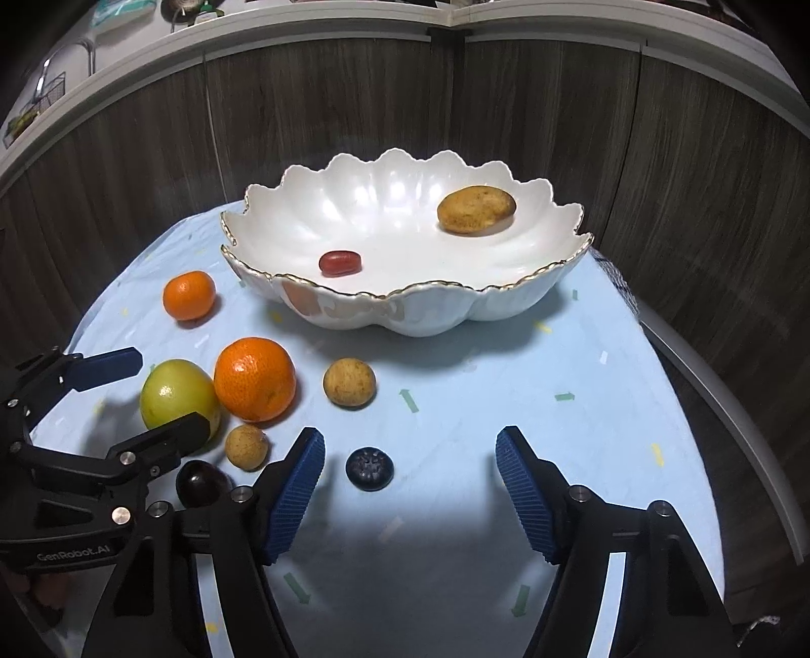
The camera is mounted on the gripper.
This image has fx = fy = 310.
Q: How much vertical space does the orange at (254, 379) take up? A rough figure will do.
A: Roughly 0.04 m.
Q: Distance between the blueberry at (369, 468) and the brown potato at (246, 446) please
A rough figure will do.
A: Roughly 0.06 m.
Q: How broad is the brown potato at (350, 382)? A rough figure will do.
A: Roughly 0.03 m.
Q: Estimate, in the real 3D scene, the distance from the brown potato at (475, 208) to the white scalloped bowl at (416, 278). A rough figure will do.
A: Roughly 0.10 m.
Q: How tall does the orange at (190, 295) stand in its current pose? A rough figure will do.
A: Roughly 0.04 m.
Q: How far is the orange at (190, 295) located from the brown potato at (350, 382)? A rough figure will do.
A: Roughly 0.15 m.
